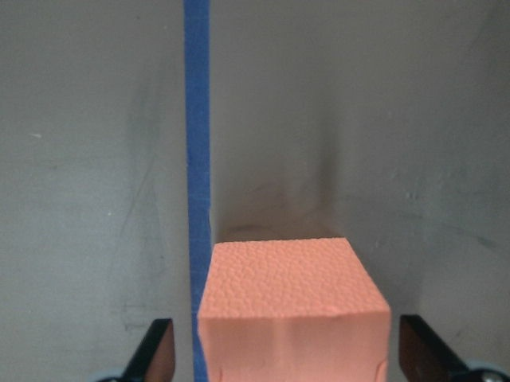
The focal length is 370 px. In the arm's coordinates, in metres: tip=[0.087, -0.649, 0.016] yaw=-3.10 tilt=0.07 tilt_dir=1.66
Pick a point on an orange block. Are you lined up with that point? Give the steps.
Orange block: at (292, 310)
Spot straight below the gripper: (281, 307)
Offset right in the picture ≈ 0.000 m
Offset up in the picture ≈ 0.028 m
Picture right, in the arm's axes = (cos(yaw), sin(yaw)) = (cos(-3.10), sin(-3.10)) = (-0.999, -0.042)
Picture up, in the arm's axes = (-sin(yaw), cos(yaw)) = (0.042, -0.999)
Move = offset right × picture right + offset up × picture up = 0.000 × (-0.999, -0.042) + 0.028 × (0.042, -0.999) = (0.001, -0.028) m
New position = tip + move = (0.087, -0.649) + (0.001, -0.028) = (0.088, -0.677) m
Length of the move = √(0.001² + (-0.028)²) = 0.028 m
Lined up (within 0.02 m)? 0.028 ≥ 0.02, so no
